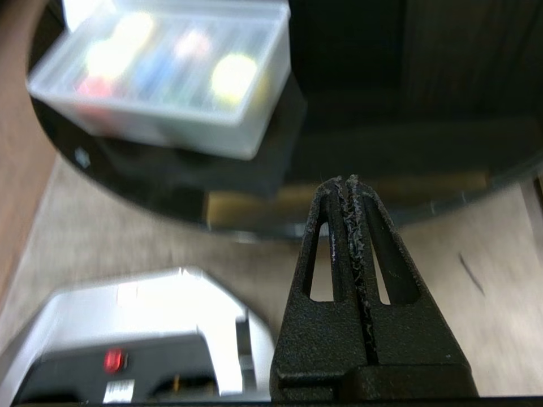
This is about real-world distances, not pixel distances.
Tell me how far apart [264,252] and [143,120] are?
1.647ft

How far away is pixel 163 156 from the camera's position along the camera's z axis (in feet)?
1.513

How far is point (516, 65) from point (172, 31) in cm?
41.7

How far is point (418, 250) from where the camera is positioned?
729 mm

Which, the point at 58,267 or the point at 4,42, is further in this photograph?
the point at 4,42

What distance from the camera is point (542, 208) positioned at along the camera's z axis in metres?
0.706

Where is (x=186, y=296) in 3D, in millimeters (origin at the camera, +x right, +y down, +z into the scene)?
(-127, 140, 565)

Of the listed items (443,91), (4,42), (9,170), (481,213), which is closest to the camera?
(443,91)

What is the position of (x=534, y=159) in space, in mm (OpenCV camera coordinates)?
(274, -46, 352)

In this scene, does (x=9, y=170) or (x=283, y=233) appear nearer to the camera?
(x=283, y=233)

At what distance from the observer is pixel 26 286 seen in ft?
3.109

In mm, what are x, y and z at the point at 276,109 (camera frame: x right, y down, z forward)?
(7, -116, 452)

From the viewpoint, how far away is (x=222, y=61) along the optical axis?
421 mm

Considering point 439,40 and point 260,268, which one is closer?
point 439,40

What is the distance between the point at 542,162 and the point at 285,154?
0.899ft

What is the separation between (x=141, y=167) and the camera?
46.1cm

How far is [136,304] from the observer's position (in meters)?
0.574

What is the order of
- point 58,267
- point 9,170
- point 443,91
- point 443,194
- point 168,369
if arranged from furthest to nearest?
1. point 9,170
2. point 58,267
3. point 168,369
4. point 443,91
5. point 443,194

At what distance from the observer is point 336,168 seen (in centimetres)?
39.8

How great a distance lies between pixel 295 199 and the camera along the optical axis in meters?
0.393

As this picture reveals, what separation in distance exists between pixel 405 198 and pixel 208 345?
13.69 inches

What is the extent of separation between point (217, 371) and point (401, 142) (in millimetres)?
387

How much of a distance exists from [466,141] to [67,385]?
0.625 m
